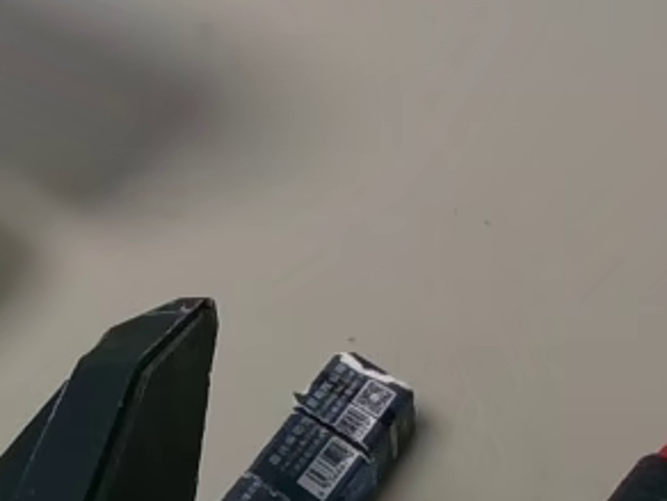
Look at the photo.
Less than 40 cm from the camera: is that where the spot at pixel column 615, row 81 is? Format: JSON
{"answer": true}
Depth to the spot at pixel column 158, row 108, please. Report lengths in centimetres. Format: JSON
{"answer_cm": 20.6}
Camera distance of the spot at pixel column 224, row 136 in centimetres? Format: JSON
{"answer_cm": 19.9}
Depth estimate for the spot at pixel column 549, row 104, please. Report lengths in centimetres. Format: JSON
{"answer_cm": 19.8}
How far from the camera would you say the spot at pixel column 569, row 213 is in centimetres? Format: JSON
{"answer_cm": 18.0}
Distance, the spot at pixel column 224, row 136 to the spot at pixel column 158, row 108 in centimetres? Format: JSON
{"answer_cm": 1.8}
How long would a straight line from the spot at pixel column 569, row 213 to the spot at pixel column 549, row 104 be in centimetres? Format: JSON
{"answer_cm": 3.1}
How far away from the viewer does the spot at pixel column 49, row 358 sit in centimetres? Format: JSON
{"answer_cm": 16.9}
